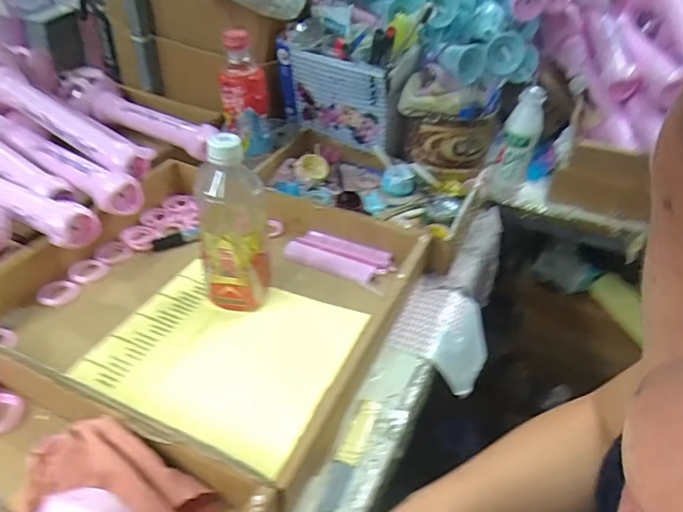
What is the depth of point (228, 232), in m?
0.495
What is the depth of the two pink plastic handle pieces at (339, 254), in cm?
63.1
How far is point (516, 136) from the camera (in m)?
0.748
